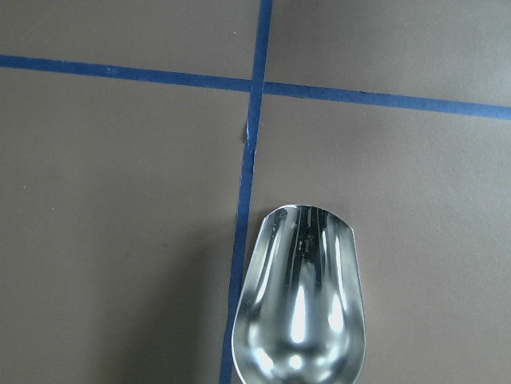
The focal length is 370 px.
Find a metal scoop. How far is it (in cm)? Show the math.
Pixel: (299, 332)
Edge pixels: (241, 294), (361, 294)
Size in pixels = 361 - 241 = 120 px
Physical size ≈ 9.5 cm
Distance = focal length · physical size / size in pixels = 370 · 9.5 / 120 = 29.3 cm
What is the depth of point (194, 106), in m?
0.304
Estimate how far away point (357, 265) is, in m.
0.300
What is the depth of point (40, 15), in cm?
30.3
